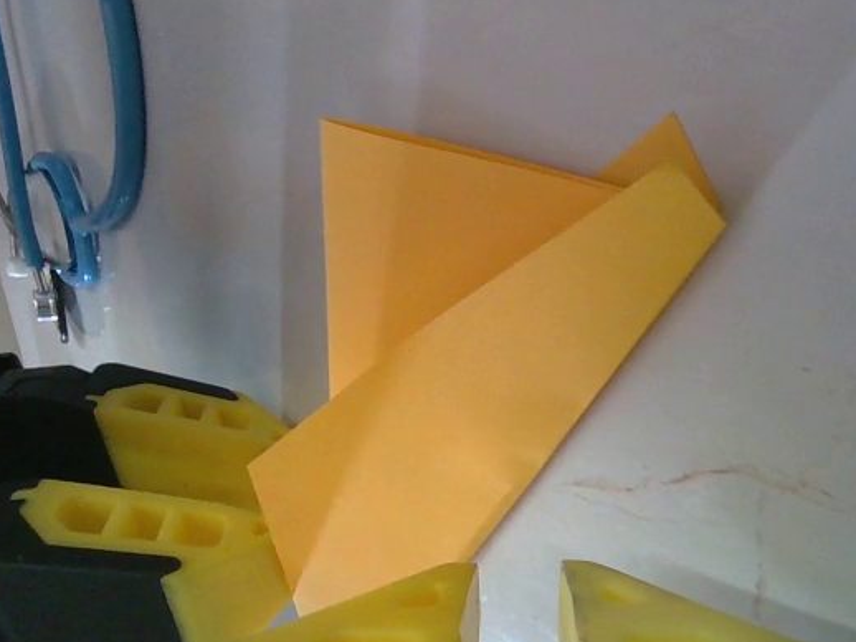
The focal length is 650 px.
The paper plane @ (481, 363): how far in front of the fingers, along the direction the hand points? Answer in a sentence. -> The remaining forward travel before the fingers are even with the paper plane @ (481, 363) is 36 millimeters.
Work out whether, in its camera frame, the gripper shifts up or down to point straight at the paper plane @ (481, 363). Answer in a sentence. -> In the camera picture, the jaws need to travel toward the paper plane @ (481, 363) by going up.
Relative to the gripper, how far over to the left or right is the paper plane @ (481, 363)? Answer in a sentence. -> Measured left/right from the fingertips, the paper plane @ (481, 363) sits 7 millimeters left.
